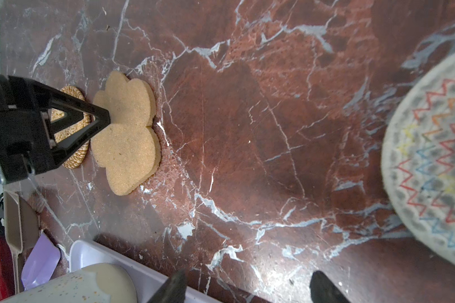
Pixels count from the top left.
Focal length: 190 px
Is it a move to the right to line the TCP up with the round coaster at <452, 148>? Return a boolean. True
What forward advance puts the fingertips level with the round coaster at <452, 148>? 2.3cm
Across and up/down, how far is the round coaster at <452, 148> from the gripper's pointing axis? Right by 10.1cm and up by 5.5cm
